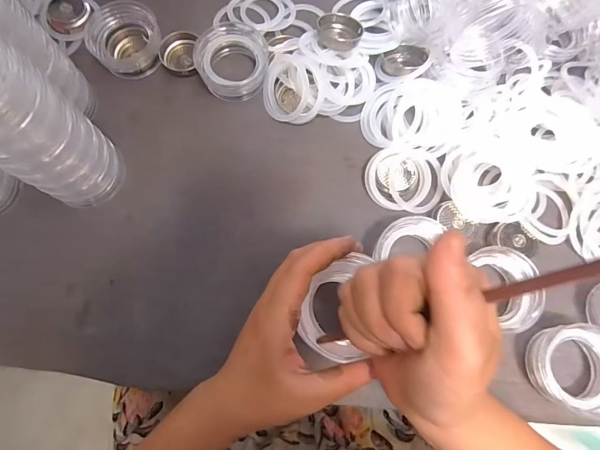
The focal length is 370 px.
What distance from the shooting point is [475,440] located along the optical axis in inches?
6.98

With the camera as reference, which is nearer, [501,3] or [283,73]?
[501,3]

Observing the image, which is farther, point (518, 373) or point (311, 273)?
point (518, 373)

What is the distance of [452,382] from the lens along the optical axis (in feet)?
0.516

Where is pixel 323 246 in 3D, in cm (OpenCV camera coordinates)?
(1.4, 1.4, 23.4)

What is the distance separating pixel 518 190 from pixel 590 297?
116 millimetres

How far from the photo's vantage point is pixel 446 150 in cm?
35.7

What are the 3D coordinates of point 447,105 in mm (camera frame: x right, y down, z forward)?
(140, -114, 361)

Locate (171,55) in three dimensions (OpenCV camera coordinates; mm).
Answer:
(-129, -169, 369)

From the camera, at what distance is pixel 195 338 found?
30.9 centimetres

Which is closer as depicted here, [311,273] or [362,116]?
[311,273]

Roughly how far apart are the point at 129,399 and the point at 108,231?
0.776 feet

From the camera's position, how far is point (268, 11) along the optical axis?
39.1 cm

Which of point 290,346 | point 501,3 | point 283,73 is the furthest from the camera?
point 283,73

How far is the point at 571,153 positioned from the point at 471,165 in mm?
101

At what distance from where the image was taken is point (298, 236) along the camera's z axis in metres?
0.349

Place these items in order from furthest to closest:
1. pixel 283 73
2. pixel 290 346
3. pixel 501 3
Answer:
pixel 283 73
pixel 501 3
pixel 290 346

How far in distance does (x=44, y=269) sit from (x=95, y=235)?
2.01 inches

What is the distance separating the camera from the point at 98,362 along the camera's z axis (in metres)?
0.304

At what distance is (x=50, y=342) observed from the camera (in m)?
0.307

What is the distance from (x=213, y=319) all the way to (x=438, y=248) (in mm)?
221

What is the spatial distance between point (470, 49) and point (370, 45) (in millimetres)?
91

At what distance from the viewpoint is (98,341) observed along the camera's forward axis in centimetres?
31.1
